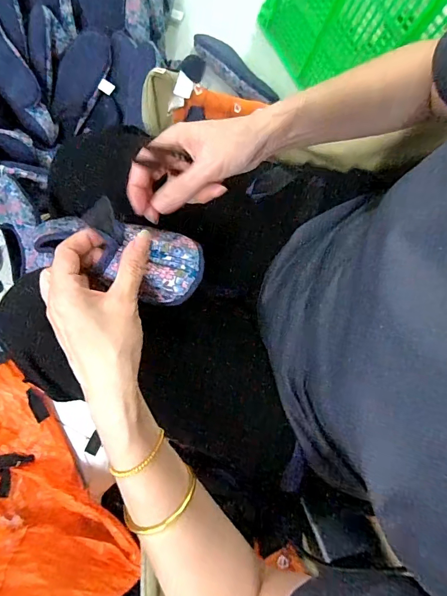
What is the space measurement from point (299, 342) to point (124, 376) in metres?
0.198

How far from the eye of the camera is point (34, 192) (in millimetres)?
643

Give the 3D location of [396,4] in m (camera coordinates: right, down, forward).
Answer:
(0.272, -0.468, 0.598)

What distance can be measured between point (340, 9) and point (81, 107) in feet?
1.773

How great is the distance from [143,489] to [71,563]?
0.519 metres

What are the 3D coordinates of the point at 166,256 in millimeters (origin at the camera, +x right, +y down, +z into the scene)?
(-49, -36, 314)

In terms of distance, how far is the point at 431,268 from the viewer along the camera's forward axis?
26.7cm

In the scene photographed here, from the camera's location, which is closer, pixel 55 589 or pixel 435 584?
pixel 435 584

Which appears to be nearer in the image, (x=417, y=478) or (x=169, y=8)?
(x=417, y=478)

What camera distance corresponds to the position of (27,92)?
2.276ft

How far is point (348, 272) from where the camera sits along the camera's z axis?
0.361 metres

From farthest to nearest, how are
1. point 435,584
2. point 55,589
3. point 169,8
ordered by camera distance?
point 169,8
point 55,589
point 435,584

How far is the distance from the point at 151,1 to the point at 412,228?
2.669 ft

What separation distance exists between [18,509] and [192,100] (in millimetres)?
778

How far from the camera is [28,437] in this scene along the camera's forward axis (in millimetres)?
739

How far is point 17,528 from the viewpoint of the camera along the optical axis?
0.689 meters

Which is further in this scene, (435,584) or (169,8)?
(169,8)

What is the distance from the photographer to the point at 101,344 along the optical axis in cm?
26.0

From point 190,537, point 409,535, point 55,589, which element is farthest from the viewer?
point 55,589

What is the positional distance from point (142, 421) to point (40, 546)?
0.566 meters

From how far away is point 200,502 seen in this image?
0.328 meters

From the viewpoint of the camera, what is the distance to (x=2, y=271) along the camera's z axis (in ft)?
2.573

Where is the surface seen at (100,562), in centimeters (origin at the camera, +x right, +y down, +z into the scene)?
(-20.9, 42.9, 66.7)
